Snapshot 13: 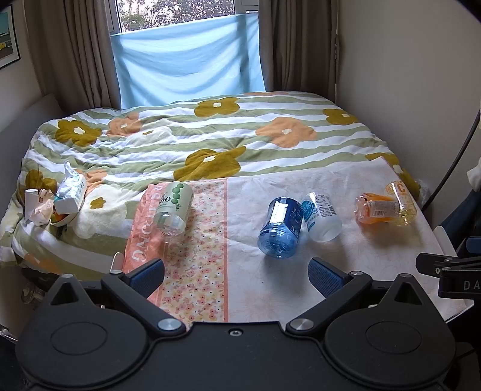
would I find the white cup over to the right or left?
right
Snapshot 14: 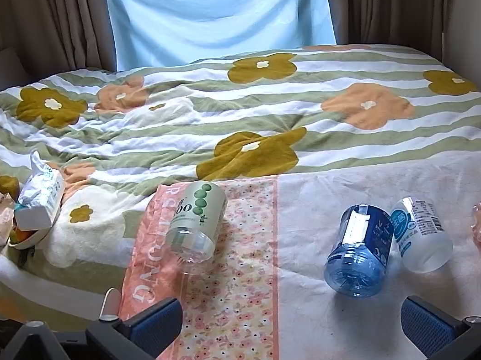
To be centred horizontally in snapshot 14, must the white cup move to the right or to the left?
left
